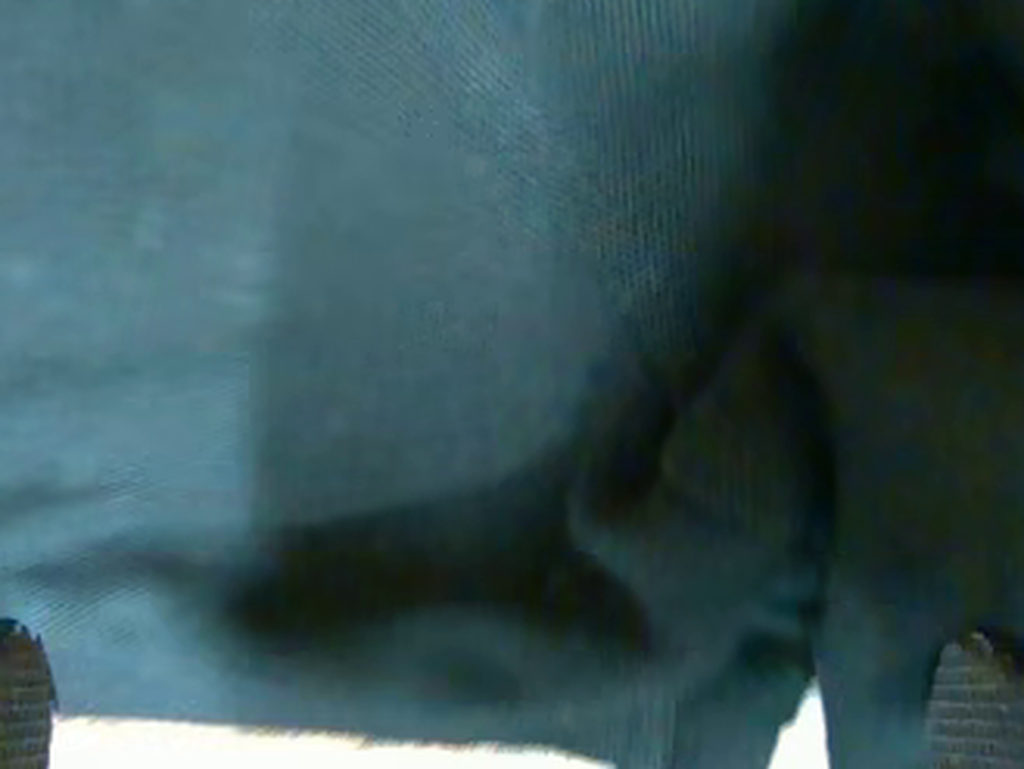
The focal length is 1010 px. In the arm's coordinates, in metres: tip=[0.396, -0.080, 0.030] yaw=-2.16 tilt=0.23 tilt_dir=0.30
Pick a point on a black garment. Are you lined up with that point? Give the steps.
Black garment: pixel (599, 235)
Going straight down, the gripper lands at: (543, 495)
Gap right in the image ~ 0.006 m
Gap up in the image ~ 0.034 m
Image right, in the arm's axes = (cos(yaw), sin(yaw)) = (cos(-2.16), sin(-2.16)) = (-0.556, -0.831)
Image up, in the arm's axes = (-sin(yaw), cos(yaw)) = (0.831, -0.556)
Move = gap right * image right + gap up * image up = 0.006 * (-0.556, -0.831) + 0.034 * (0.831, -0.556) = (0.025, -0.024) m
New position = tip + move = (0.396, -0.080) + (0.025, -0.024) = (0.421, -0.104) m
Length of the move = sqrt(0.025**2 + (-0.024)**2) = 0.035 m
Lined up (within 0.02 m)? 0.035 >= 0.02, so no
